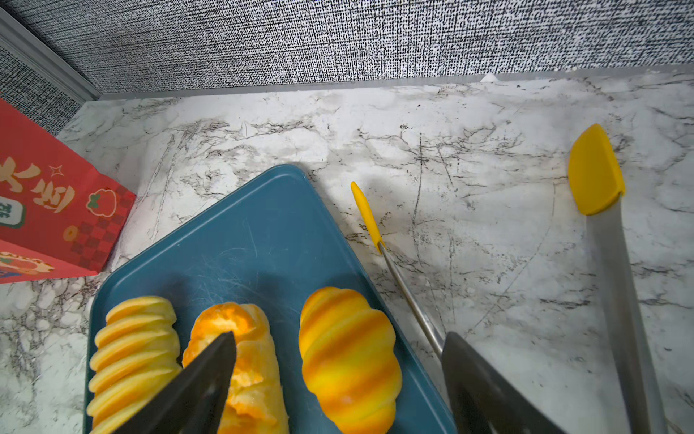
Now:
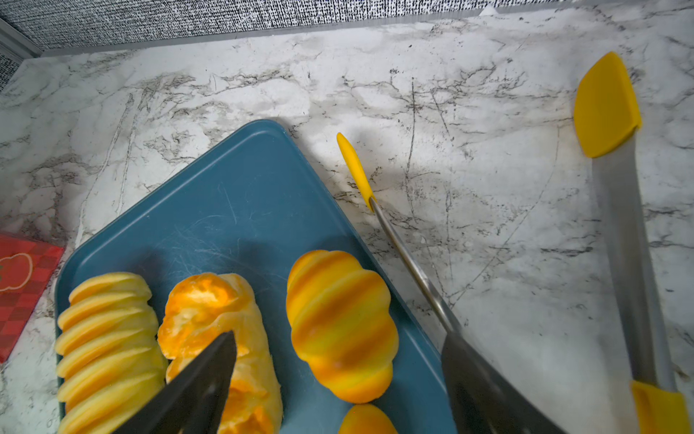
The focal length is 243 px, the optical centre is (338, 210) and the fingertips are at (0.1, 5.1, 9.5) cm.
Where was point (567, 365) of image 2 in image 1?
[567, 418]
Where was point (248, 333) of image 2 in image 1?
[263, 362]
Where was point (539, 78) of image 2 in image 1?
[536, 139]
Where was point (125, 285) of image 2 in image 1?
[155, 308]
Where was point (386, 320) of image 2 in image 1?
[391, 359]
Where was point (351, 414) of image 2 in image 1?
out of view
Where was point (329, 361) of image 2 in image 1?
[336, 395]
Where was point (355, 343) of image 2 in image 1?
[361, 379]
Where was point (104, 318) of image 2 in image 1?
[135, 338]
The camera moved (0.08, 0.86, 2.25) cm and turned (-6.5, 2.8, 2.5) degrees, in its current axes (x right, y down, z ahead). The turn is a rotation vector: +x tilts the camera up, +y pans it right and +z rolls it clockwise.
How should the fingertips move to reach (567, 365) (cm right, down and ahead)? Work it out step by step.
Same point in image 1: (567, 418)
Lens distortion: small
Corrected for the turn = (567, 418) rotated by (6.5, -2.8, -2.5) degrees = (536, 359)
Parallax in x = 536 − 567 = -31 px
Pixels from centre = 536 − 338 = 198 px
Depth = (focal length × move right − pixels from centre × move ahead) ÷ parallax = (243 × 0.08 − 198 × 2.25) ÷ (-31) = (19.44 − 445.5) ÷ (-31) = -426.06 ÷ (-31) = 13.7 cm
Right of the camera ≈ 12.9 cm
Down from the camera ≈ 8.1 cm
Offset = (right, down, depth) − fingertips = (12.9, 8.1, 13.7) − (0.1, 5.1, 9.5) = (12.8, 3.0, 4.2) cm
Between the fingers? no
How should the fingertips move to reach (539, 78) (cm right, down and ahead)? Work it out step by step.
Same point in image 1: (536, 139)
Lens distortion: small, but non-square pixels can throw off triangulation
Depth ≈ 21.0 cm
Right of the camera ≈ 17.5 cm
Down from the camera ≈ -10.7 cm
Offset = (right, down, depth) − fingertips = (17.5, -10.7, 21.0) − (0.1, 5.1, 9.5) = (17.4, -15.8, 11.5) cm
Between the fingers? no
